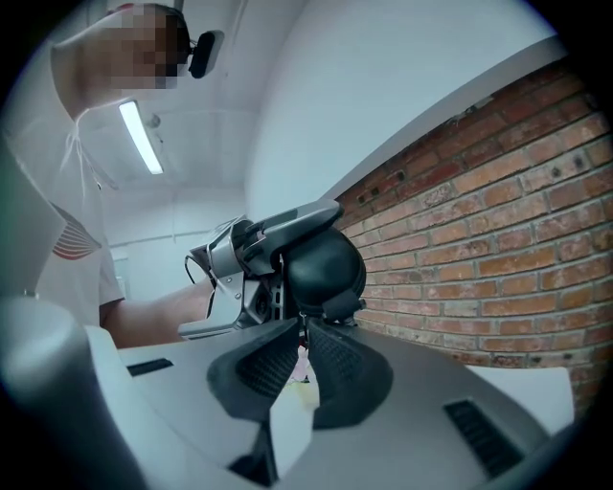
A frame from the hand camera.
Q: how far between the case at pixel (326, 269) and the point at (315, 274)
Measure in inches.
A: Around 0.4 inches.
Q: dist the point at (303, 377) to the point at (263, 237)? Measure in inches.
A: They're about 14.1 inches apart.
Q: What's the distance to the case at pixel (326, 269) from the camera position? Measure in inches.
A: Looks like 4.6 inches.
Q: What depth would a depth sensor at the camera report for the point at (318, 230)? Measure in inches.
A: Depth: 5.2 inches.
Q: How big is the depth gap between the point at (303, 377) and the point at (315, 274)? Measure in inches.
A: It's 6.6 inches deeper.
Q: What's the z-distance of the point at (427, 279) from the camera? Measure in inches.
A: Its depth is about 15.2 inches.
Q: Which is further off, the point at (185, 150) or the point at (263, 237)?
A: The point at (185, 150), it's more distant.
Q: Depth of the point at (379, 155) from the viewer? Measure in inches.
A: Looks like 14.9 inches.
